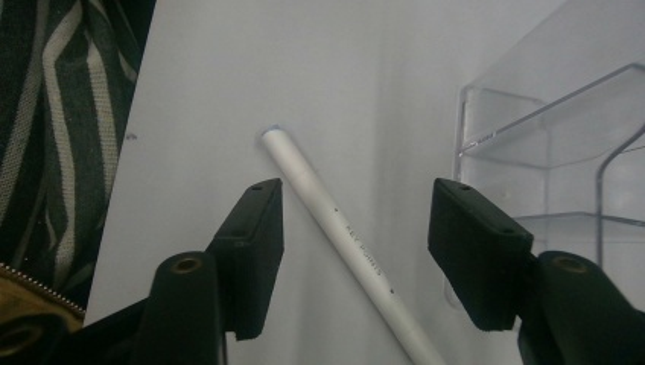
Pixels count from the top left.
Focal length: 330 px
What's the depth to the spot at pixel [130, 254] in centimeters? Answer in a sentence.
I'd say 15.5 cm.
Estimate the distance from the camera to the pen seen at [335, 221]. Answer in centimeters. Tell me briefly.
16.2 cm, roughly.
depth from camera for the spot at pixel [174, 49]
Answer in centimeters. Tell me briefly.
Estimated at 17.4 cm.
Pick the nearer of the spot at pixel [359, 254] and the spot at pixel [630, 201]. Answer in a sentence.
The spot at pixel [359, 254] is closest.
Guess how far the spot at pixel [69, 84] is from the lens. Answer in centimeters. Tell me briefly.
18.3 cm.
